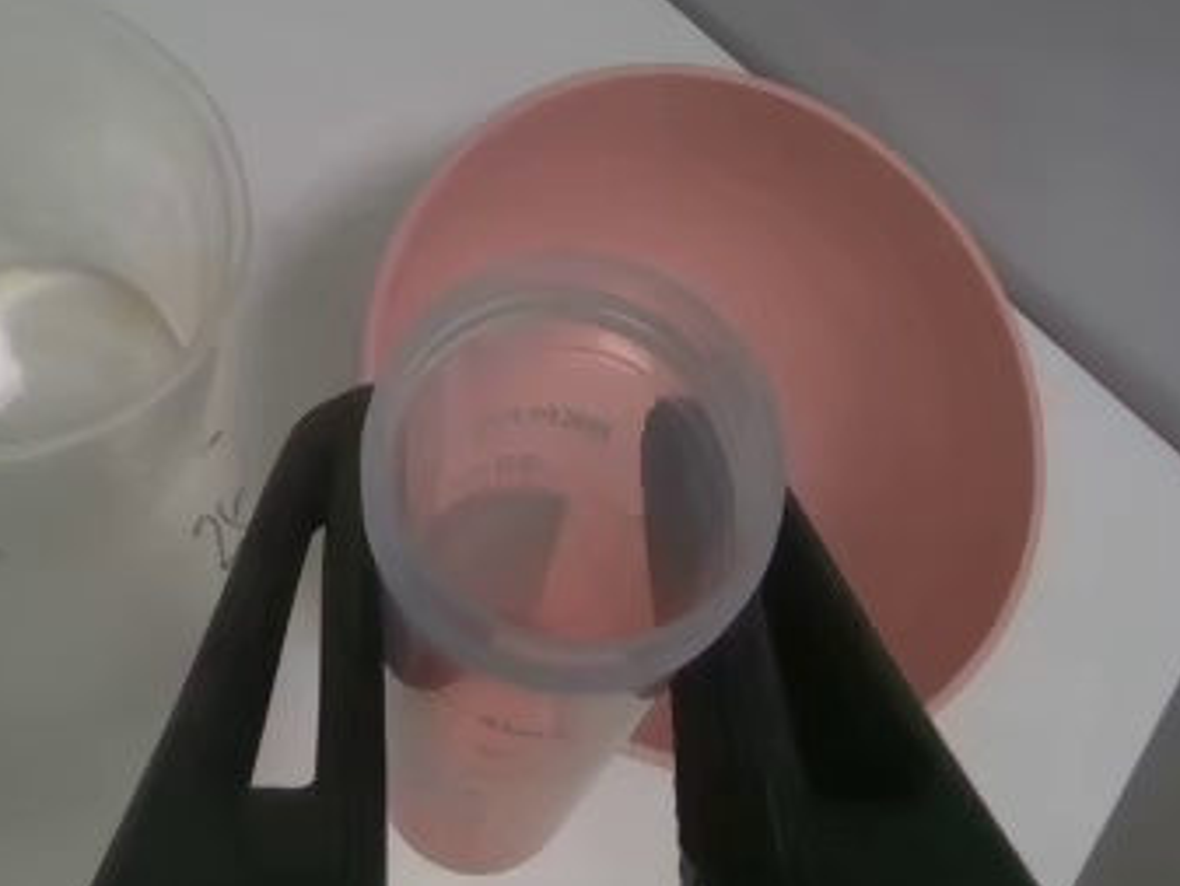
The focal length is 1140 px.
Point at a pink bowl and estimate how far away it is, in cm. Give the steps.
Position in the image: (684, 169)
Opposite edges: (453, 155), (1039, 499)
Size in the image = sqrt((1039 - 453)^2 + (499 - 155)^2) = 680 px
Physical size: about 14.4 cm
Depth = focal length * physical size / size in the image = 1140 * 14.4 / 680 = 24.1 cm
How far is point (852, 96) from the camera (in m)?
0.325
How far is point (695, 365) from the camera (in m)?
0.100
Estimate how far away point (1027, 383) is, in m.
0.246
